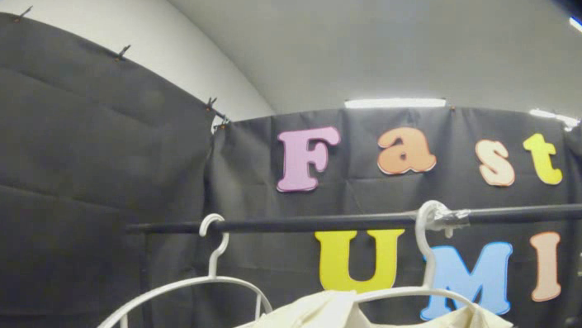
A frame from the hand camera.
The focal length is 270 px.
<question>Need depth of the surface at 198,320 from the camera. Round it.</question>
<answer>About 34 in</answer>
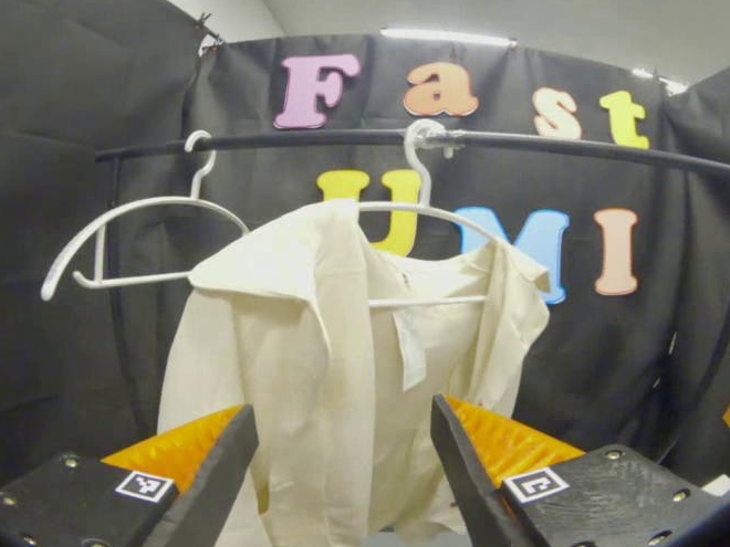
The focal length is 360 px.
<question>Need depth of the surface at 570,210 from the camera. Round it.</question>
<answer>About 38 in</answer>
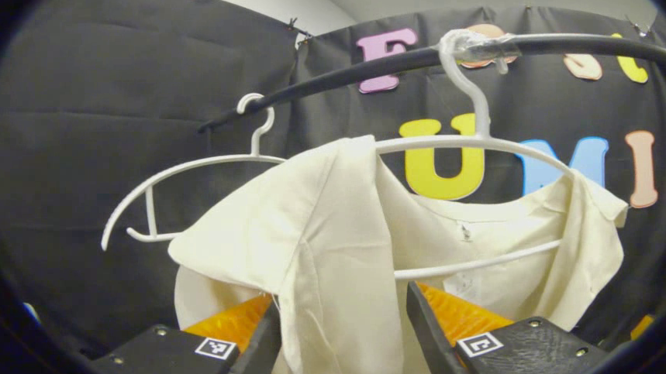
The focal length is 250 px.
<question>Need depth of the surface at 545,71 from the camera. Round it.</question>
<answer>About 22 in</answer>
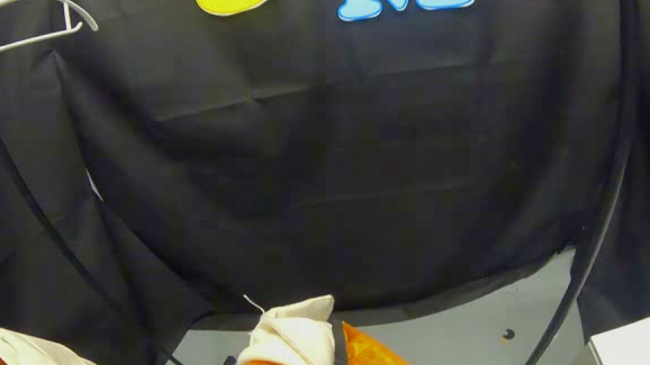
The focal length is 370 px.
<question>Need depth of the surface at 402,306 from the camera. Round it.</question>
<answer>About 51 in</answer>
